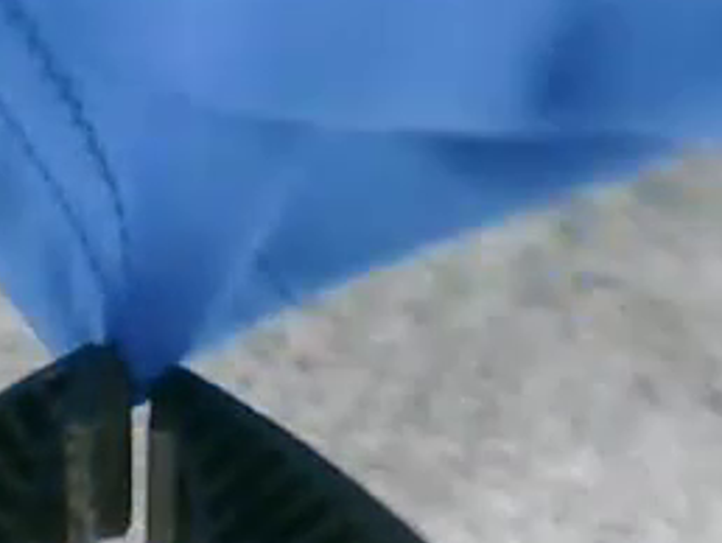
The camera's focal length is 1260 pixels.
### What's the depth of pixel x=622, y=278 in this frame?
16.4 centimetres.

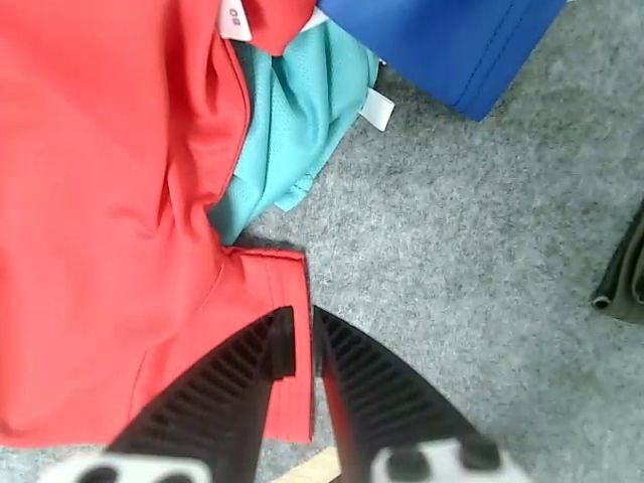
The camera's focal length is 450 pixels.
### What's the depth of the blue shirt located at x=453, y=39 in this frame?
16.7 centimetres.

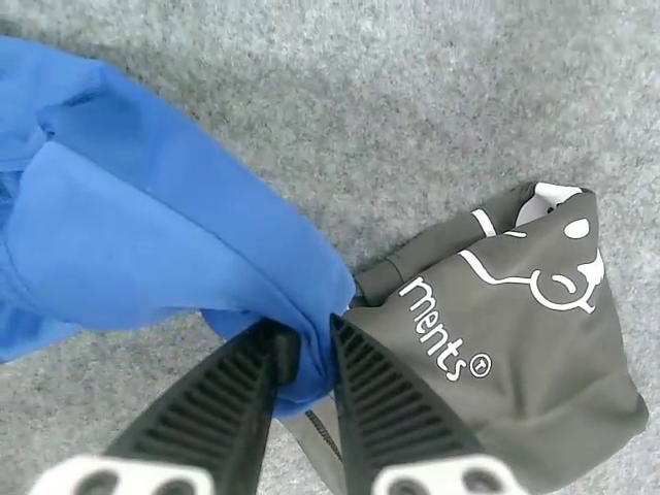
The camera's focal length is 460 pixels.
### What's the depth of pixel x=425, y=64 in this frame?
20.4 centimetres.

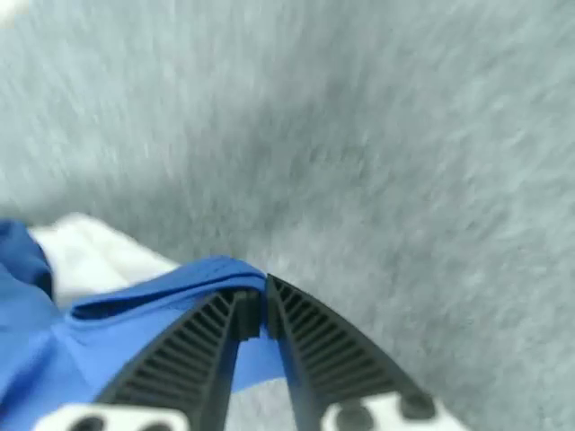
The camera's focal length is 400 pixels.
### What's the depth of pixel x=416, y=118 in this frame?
24.3 centimetres.

